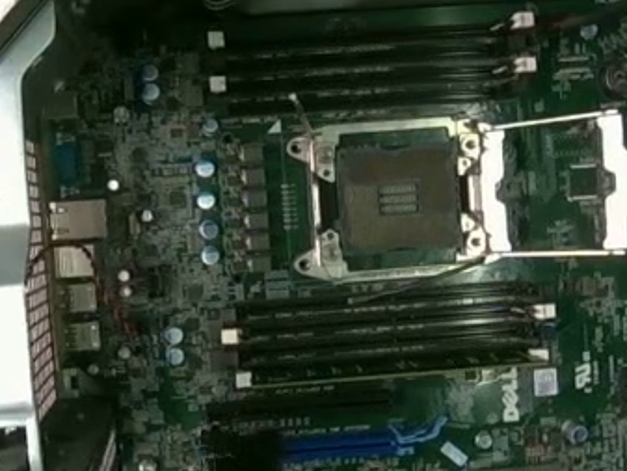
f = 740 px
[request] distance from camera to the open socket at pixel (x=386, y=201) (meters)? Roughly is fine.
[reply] Approximately 0.36 meters.
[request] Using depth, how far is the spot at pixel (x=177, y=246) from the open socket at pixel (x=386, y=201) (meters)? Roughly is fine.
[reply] Approximately 0.10 meters.
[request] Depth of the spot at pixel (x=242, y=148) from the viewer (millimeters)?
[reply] Approximately 342 millimeters.
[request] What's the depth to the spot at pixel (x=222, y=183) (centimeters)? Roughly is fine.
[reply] Approximately 35 centimeters.
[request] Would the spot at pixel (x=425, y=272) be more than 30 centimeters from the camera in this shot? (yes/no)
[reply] Yes.
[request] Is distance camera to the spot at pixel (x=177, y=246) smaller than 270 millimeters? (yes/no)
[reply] No.
